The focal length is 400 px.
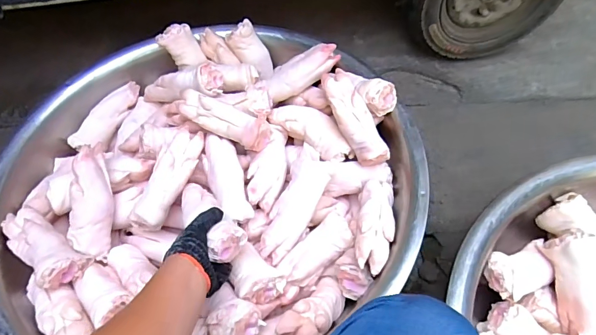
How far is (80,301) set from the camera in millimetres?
559

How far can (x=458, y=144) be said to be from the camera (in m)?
0.911

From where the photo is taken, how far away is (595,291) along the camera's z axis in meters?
0.555

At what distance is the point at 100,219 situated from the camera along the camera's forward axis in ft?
2.039

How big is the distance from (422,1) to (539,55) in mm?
431

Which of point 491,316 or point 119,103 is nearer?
point 491,316

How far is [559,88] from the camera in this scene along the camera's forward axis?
101.8 centimetres

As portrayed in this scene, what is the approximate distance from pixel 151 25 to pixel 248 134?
0.609 m

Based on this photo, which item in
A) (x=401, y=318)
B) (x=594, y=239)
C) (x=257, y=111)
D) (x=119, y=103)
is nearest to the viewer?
(x=401, y=318)

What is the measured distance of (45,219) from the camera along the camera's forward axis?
0.637 metres

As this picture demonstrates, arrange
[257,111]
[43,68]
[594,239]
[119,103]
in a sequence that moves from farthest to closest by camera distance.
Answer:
1. [43,68]
2. [119,103]
3. [257,111]
4. [594,239]

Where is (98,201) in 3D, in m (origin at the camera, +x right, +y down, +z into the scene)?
(-0.312, 0.053, 0.621)

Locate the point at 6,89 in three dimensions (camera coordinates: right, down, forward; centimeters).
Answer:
(-69.4, -18.6, 94.2)

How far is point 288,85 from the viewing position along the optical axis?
2.379 feet

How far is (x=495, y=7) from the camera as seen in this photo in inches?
37.95

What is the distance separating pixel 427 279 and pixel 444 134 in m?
0.361

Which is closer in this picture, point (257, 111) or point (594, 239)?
point (594, 239)

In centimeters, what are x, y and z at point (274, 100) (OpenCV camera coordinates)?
(-4.4, -12.6, 74.5)

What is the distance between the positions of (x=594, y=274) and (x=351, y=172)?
38.1 centimetres

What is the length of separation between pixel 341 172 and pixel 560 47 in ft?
2.735

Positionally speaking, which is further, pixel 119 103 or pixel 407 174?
pixel 119 103

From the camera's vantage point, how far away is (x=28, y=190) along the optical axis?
2.286 ft

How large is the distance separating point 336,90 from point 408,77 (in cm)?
44.7
